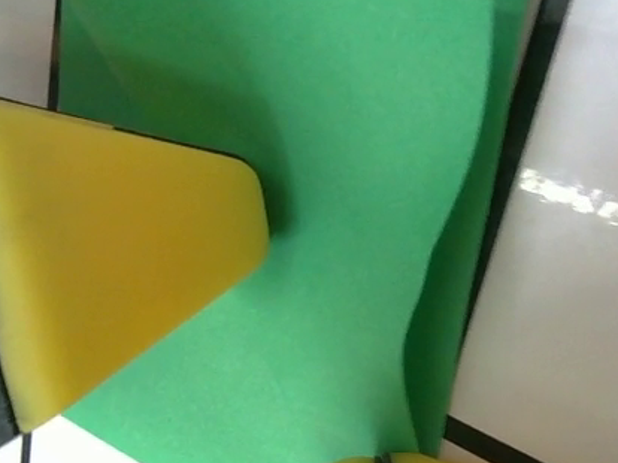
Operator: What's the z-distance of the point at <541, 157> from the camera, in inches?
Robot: about 2.9 in
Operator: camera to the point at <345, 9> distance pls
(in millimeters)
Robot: about 85 mm
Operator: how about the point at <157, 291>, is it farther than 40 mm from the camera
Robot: yep
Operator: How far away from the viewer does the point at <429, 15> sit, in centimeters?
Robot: about 7.8 cm
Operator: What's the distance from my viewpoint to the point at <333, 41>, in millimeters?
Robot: about 86 mm
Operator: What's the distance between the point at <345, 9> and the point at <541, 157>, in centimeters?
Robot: about 3.4 cm
